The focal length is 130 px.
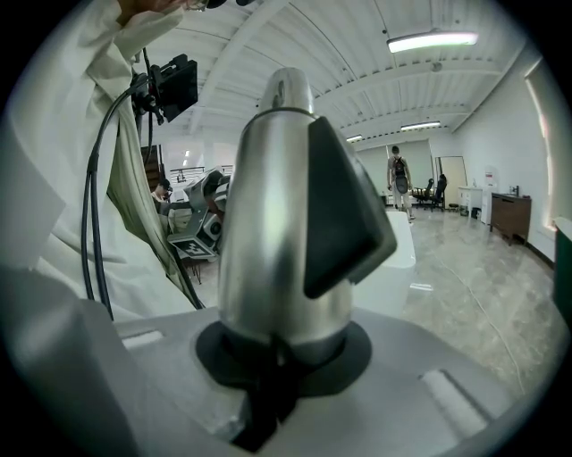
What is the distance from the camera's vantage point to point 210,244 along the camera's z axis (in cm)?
17.0

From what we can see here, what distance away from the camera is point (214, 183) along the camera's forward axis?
216mm

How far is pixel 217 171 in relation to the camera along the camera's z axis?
0.691 ft
